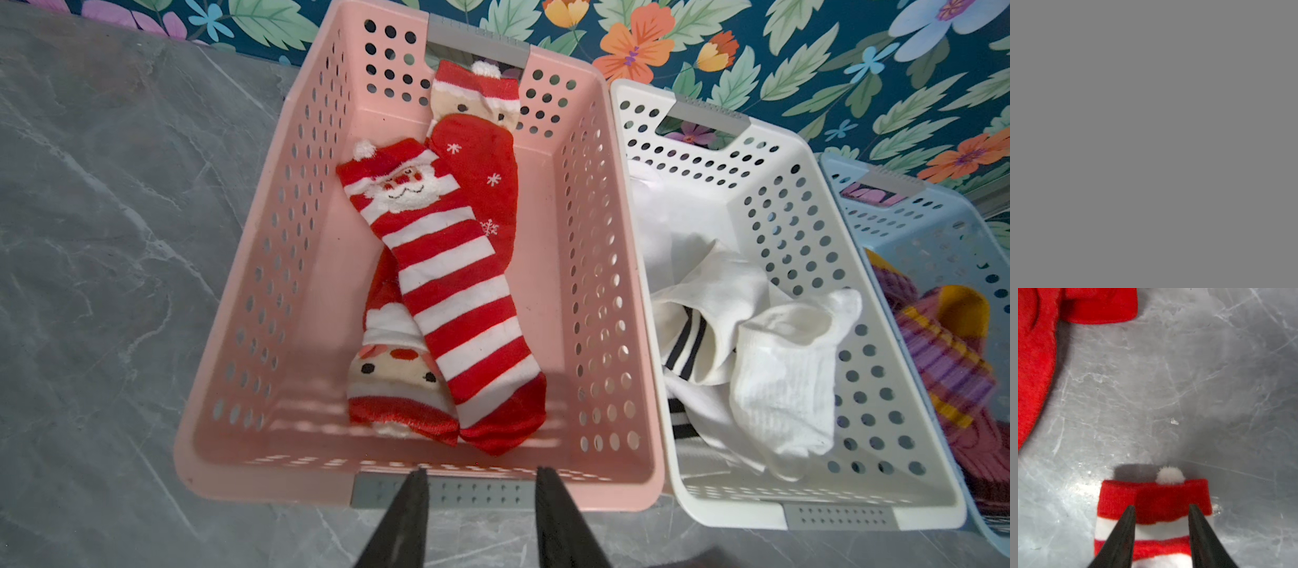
I'm trying to figure out if the spot at (1128, 545) or the spot at (1147, 492) is closer to the camera. Which?
Answer:
The spot at (1128, 545) is closer.
Estimate how far from the lens the table at pixel (1241, 409) is. I need it in centimeters.
Answer:
Roughly 11.2 centimeters from the viewpoint.
How far is the spot at (1098, 324) located from the striped sock at pixel (1154, 493) in centimeters?
Answer:
About 11.6 centimeters.
From the camera, how far is the striped sock at pixel (1154, 493) in centimeters?
Answer:
Roughly 10.3 centimeters from the viewpoint.
farther from camera: the spot at (1028, 296) or the spot at (1038, 448)?
Answer:
That's the spot at (1038, 448).
depth of the spot at (1098, 324)
I need it in centimeters.
Answer:
Somewhere near 11.0 centimeters.
Guess how far the spot at (1225, 372) is from the lens. I need it in centimeters.
Answer:
Estimated at 11.1 centimeters.
So how far away from us is the spot at (1217, 314) in this picture in centimeters?
Answer:
Close to 10.9 centimeters.
